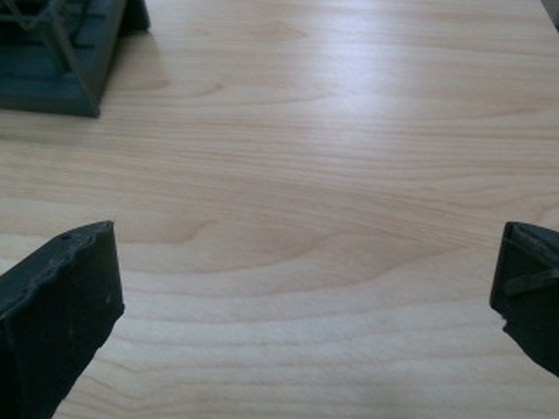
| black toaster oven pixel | Not in view |
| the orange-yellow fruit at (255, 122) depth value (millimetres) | Not visible |
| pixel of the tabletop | (324, 175) |
